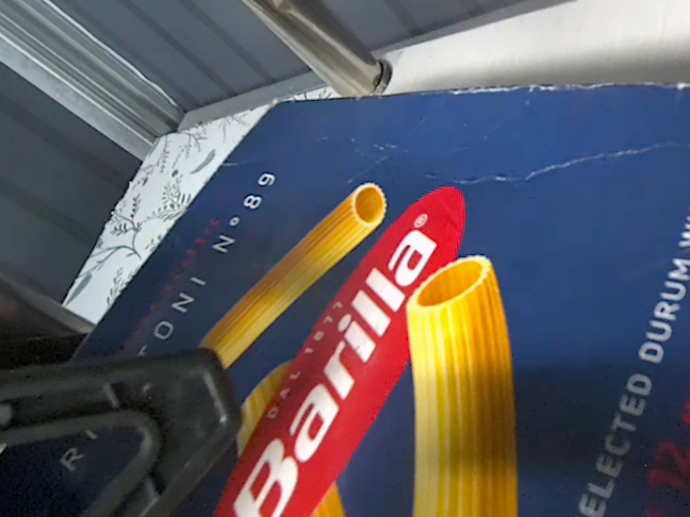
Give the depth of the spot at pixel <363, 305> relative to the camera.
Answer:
~154 millimeters
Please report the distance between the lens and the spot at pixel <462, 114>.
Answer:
~168 millimeters
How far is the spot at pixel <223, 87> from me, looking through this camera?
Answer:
~688 millimeters
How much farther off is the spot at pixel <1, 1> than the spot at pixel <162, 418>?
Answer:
~520 millimeters
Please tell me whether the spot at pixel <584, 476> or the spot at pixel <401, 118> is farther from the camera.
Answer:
The spot at pixel <401, 118>
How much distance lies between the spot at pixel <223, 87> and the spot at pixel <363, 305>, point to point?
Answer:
~567 millimeters
